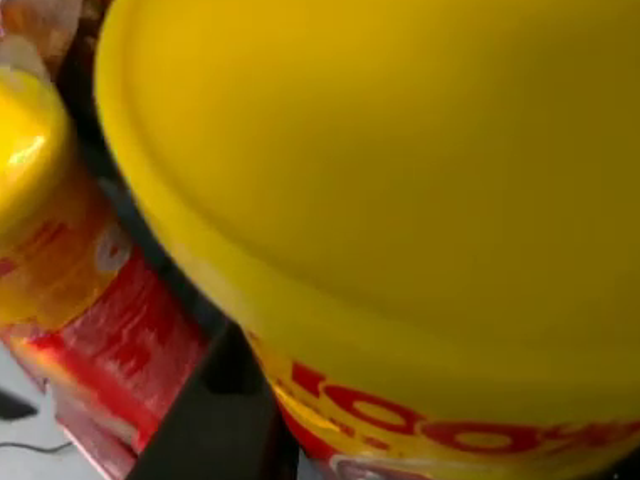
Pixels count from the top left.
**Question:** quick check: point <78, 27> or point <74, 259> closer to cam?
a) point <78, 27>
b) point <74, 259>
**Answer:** b

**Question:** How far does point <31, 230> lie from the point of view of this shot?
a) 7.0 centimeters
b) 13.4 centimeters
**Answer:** b

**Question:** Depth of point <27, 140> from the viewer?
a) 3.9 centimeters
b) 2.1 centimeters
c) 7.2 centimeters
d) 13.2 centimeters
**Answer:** d

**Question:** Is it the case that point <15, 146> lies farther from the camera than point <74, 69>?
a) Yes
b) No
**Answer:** b

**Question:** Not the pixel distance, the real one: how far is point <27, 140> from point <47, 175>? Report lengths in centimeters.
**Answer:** 0.9 centimeters

